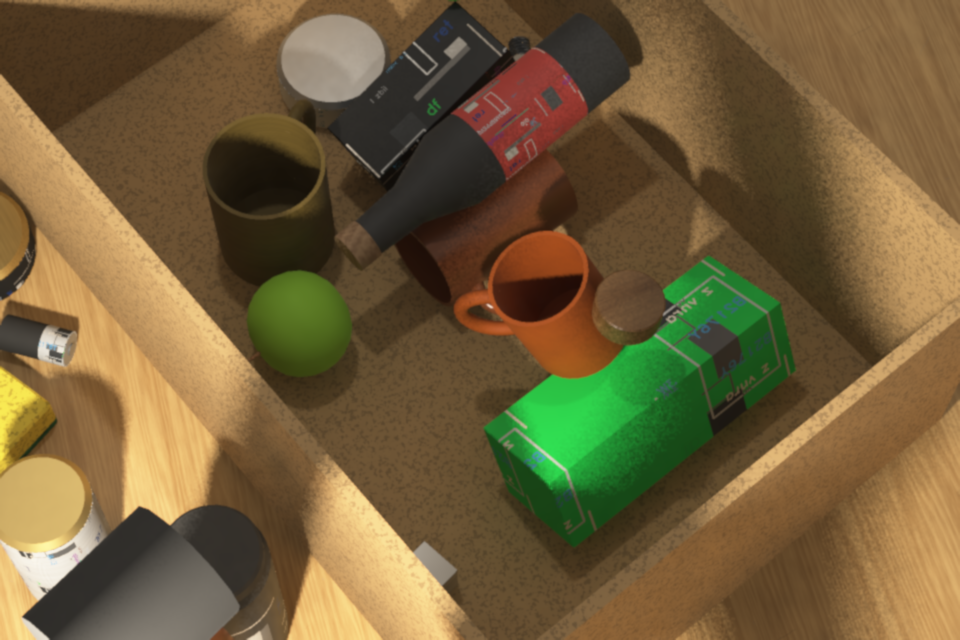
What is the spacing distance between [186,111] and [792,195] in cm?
46.6

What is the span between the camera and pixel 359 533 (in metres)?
1.222

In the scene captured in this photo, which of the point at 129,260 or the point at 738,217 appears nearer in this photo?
the point at 129,260

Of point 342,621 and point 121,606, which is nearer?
point 121,606

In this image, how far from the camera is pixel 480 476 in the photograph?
4.702 ft

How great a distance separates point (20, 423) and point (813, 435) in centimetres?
55.1

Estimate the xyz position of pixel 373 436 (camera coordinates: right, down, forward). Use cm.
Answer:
(-7.4, 8.1, 144.7)

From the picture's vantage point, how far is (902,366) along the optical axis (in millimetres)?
1236

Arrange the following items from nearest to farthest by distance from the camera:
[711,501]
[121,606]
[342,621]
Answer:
[121,606]
[711,501]
[342,621]

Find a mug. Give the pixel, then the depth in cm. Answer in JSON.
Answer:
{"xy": [270, 183], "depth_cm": 152.3}

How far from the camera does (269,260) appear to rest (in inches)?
57.42

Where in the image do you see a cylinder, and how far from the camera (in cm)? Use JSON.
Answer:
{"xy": [628, 307], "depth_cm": 131.4}

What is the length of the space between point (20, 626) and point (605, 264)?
0.482m

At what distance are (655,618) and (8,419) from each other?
46.8 cm

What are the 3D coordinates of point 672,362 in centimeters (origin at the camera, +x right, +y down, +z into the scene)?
(12.8, 2.8, 137.7)

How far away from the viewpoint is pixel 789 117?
1345 millimetres

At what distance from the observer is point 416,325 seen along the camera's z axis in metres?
1.484

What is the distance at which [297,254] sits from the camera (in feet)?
4.793

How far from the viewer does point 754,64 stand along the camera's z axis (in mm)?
1340
